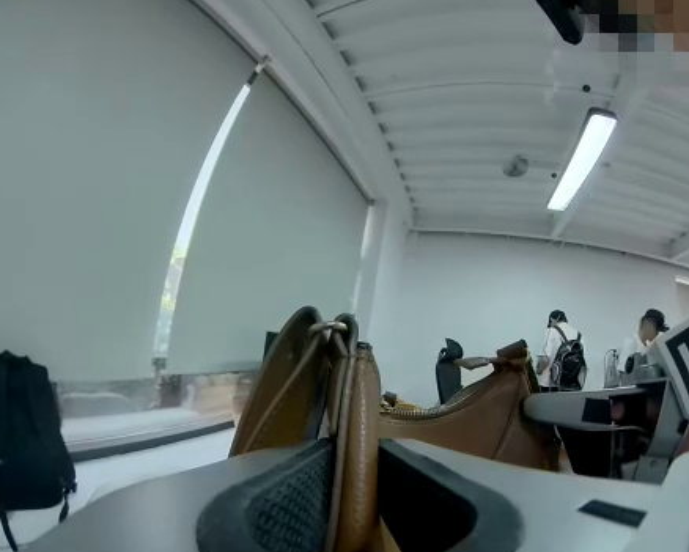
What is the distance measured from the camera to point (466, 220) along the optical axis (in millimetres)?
3029

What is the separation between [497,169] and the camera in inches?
82.61

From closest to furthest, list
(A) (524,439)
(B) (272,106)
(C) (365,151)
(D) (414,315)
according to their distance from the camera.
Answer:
(A) (524,439) → (B) (272,106) → (C) (365,151) → (D) (414,315)

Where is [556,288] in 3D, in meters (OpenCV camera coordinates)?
(2.639, 0.054, 2.368)

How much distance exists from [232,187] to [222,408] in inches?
53.91

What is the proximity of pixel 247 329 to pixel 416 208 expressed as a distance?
2.794 m

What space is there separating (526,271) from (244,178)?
3.175m

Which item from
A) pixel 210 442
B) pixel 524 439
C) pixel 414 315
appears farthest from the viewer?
pixel 414 315

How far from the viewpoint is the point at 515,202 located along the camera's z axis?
2463mm

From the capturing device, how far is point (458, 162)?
222.0 cm

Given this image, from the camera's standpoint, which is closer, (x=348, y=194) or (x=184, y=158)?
(x=184, y=158)

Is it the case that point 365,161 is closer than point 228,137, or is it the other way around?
point 228,137

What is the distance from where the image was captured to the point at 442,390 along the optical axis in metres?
1.365

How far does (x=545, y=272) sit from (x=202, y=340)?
3562mm

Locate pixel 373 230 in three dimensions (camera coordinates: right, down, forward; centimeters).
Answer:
(31.7, -50.8, 262.0)

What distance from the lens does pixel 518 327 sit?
2.435 meters

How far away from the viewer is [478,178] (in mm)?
2326

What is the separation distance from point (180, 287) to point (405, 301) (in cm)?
268.5

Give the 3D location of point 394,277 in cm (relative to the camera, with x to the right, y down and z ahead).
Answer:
(61.9, 1.2, 293.6)

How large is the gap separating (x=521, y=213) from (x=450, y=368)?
2.356 meters

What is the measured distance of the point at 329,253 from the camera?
2.002 metres

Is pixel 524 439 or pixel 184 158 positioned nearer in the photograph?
pixel 524 439

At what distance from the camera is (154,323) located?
82.9cm
